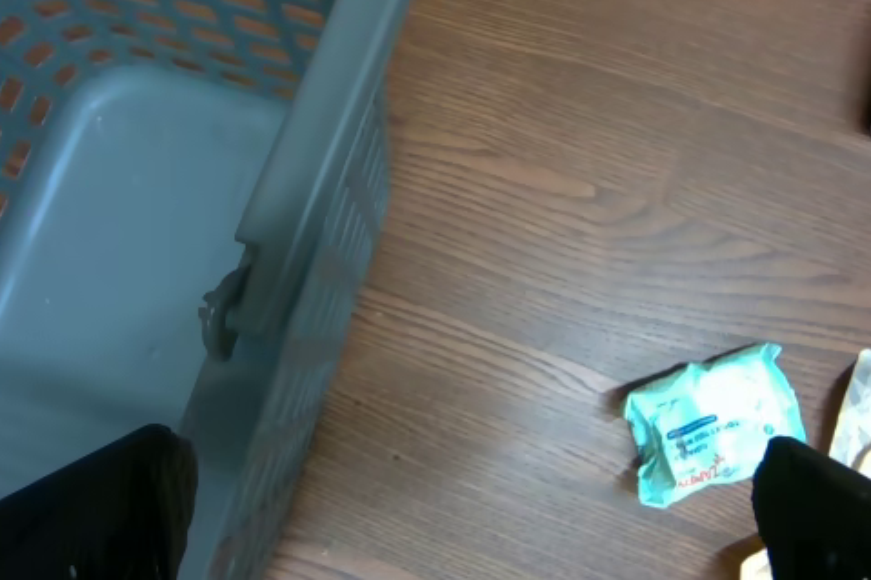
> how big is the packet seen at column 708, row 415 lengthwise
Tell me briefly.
Probably 105 millimetres.
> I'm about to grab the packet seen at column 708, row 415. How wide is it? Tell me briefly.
Roughly 74 millimetres.
